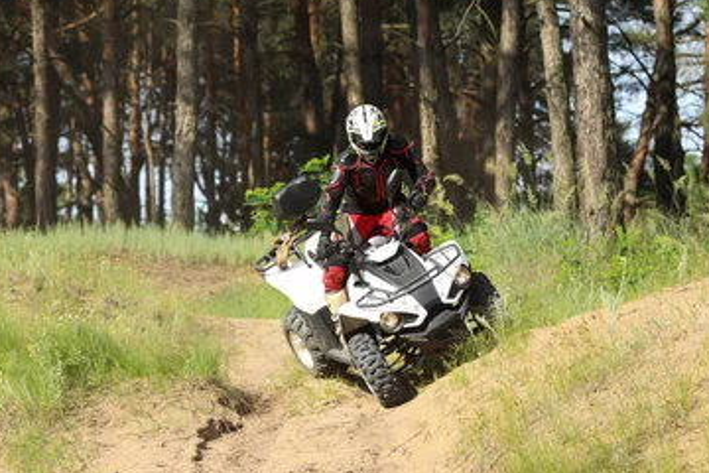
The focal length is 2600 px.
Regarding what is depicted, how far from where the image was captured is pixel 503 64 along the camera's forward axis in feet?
150

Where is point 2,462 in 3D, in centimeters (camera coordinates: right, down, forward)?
(-228, 146, 1683)

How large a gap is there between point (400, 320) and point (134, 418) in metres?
2.19

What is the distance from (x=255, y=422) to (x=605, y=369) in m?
4.36

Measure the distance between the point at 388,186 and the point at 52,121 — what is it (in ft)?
164

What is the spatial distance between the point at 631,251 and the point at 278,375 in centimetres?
343

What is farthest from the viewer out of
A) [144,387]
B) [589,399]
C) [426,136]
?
[426,136]

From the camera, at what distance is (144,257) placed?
3941cm

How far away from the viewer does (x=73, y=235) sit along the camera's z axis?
39560 mm

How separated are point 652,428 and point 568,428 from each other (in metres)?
0.66

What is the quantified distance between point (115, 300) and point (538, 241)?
4338 mm

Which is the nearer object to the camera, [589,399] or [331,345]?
[589,399]

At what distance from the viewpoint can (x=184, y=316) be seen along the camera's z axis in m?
25.0

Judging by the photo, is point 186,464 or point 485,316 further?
point 485,316

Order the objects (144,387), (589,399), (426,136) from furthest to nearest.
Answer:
1. (426,136)
2. (144,387)
3. (589,399)

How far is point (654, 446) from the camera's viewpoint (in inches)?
552

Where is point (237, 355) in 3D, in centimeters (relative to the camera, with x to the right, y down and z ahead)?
(-109, 111, 2420)

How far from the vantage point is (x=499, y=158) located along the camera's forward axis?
45783 millimetres

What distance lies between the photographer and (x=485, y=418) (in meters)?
16.2

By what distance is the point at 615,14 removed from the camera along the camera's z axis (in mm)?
71919

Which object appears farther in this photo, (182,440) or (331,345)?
(331,345)

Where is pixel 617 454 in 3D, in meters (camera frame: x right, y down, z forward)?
(1.41, 1.17, 13.96)

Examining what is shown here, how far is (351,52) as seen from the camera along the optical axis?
50464 mm
